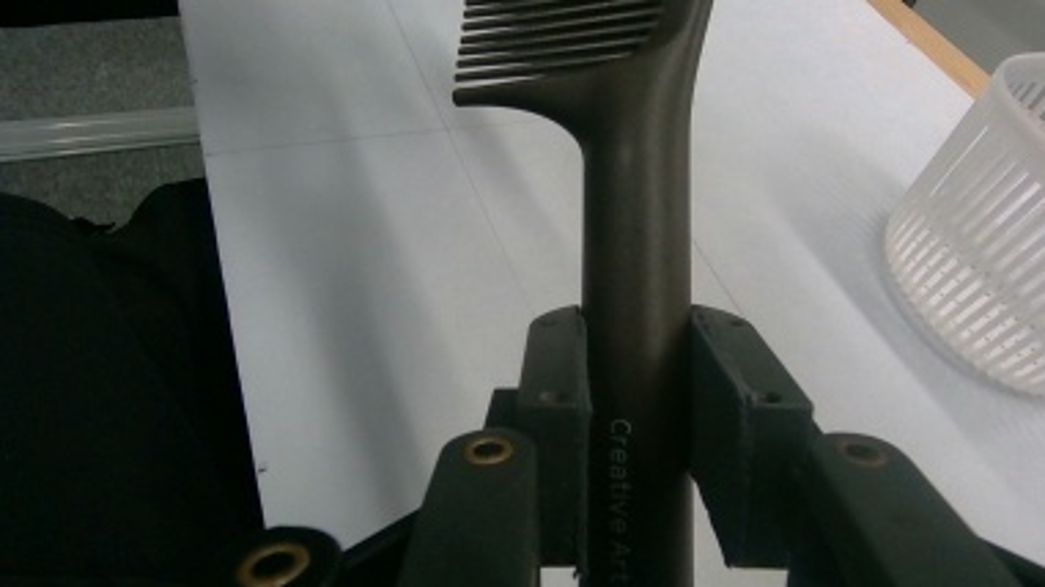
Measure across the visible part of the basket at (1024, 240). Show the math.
Real size ≈ 14.8 cm
Edges: (1024, 56), (1024, 390)
Size in the image = 390 − 56 = 334 px
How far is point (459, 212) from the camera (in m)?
0.269
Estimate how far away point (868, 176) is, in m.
0.354
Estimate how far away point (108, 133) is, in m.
1.145
